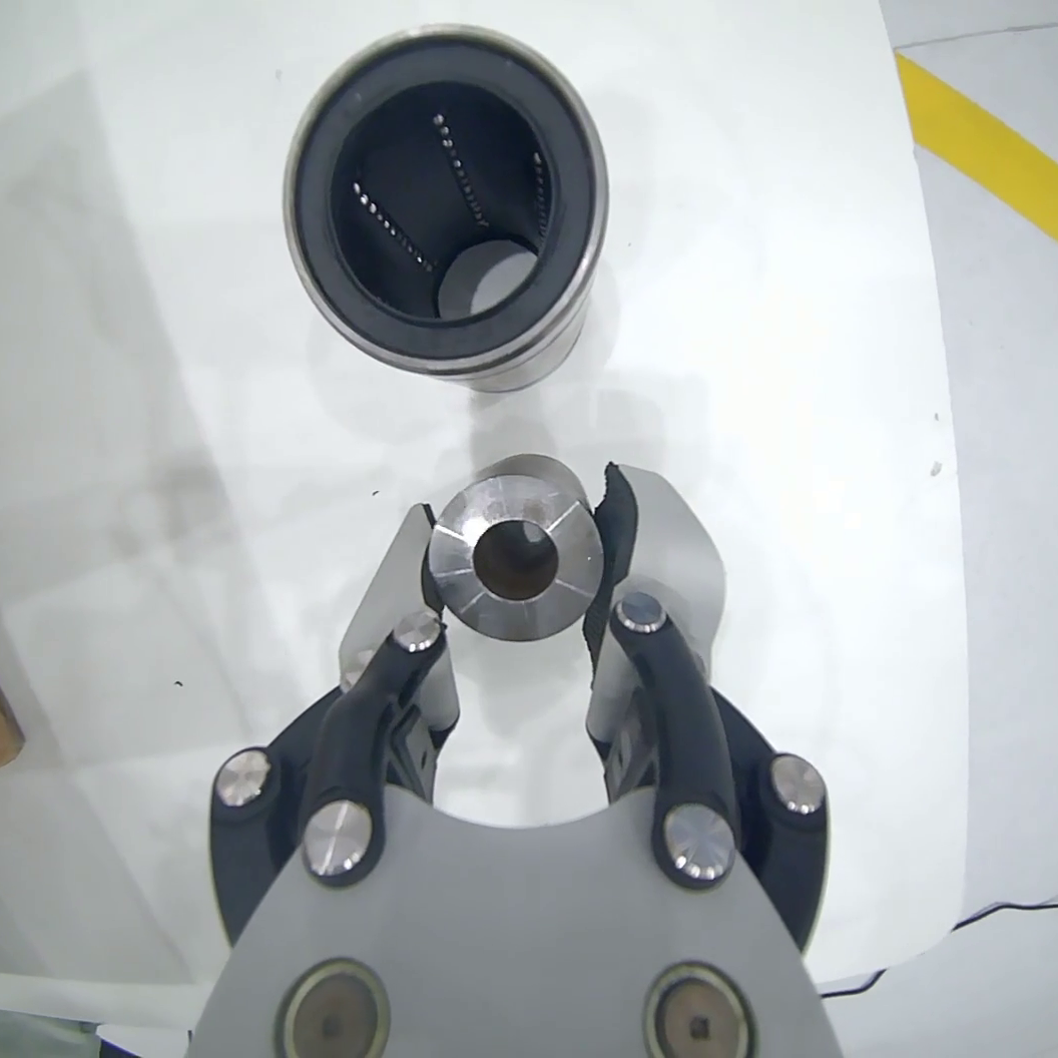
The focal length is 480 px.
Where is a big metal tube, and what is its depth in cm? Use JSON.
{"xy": [446, 201], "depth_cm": 10.6}
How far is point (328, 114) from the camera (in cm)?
7.1
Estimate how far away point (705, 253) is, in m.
0.132
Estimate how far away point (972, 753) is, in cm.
77.2
